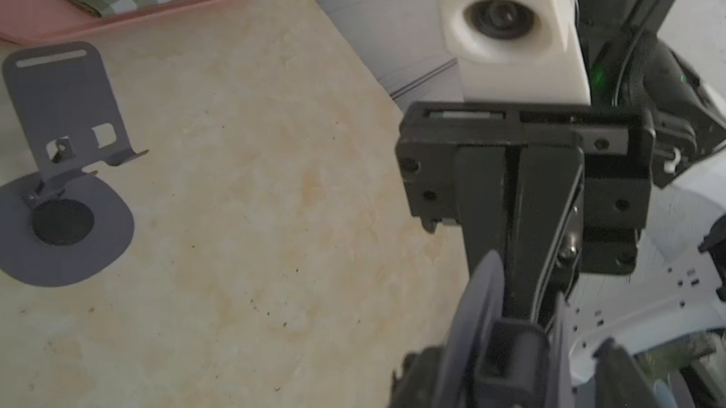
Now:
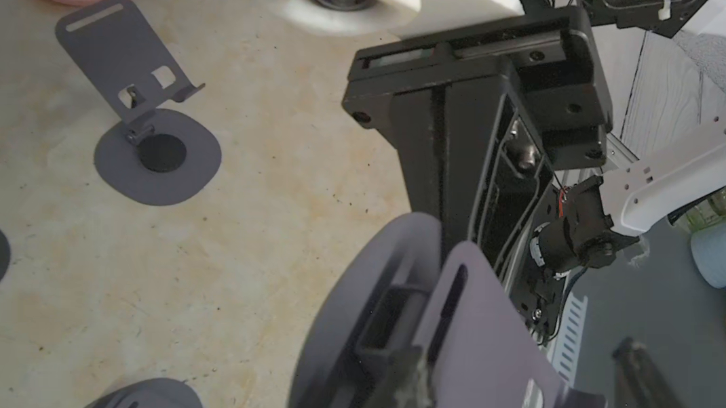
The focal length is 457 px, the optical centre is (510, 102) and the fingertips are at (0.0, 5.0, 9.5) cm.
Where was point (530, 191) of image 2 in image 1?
[564, 283]
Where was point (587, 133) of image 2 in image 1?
[622, 236]
